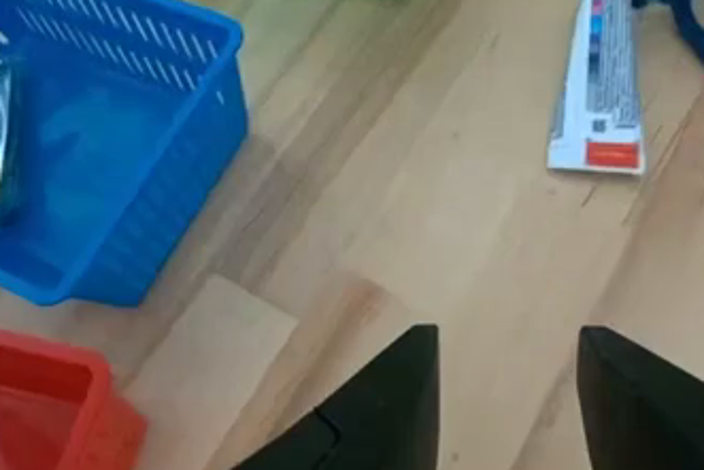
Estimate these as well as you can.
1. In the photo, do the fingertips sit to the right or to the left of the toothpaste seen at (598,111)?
Left
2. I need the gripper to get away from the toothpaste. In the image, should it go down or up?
Down
